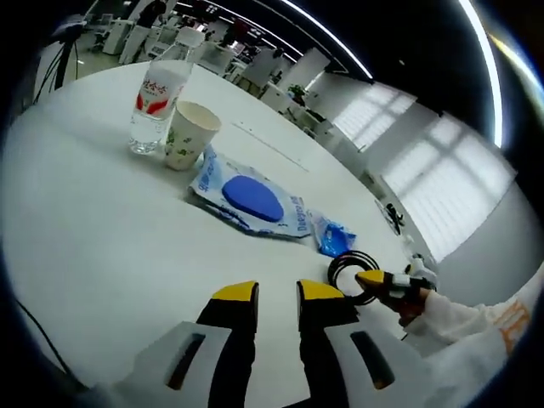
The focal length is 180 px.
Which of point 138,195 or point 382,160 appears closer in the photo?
point 138,195

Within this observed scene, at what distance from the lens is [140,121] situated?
0.157 m

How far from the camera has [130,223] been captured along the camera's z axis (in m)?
0.139

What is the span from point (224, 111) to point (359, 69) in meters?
5.501

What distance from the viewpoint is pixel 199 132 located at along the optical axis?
0.187m

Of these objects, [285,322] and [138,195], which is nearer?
[138,195]

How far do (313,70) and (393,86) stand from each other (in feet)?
10.407

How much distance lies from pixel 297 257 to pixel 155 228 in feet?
0.701

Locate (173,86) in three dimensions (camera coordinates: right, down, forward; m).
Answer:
(-0.118, -0.133, 0.147)

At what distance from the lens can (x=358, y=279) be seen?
27.7 cm

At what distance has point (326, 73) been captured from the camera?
5.894 m

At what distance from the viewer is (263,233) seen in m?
0.265

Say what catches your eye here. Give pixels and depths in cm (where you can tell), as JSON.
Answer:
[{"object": "white counter", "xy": [93, 221]}, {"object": "flat wipes pack", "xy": [248, 195], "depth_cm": 27.8}, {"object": "black cable", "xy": [350, 274]}, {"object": "small blue packet", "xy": [331, 236], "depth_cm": 37.8}, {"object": "paper cup", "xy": [189, 134], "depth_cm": 18.6}, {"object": "water bottle", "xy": [157, 104]}]

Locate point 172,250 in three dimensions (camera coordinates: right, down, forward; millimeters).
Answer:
(-109, 49, 158)

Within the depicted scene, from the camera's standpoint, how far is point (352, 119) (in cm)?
388.8

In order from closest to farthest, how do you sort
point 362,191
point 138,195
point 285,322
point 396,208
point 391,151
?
point 138,195 < point 285,322 < point 362,191 < point 396,208 < point 391,151

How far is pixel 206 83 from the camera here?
1.878ft

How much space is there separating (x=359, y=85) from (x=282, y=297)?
5.791 meters
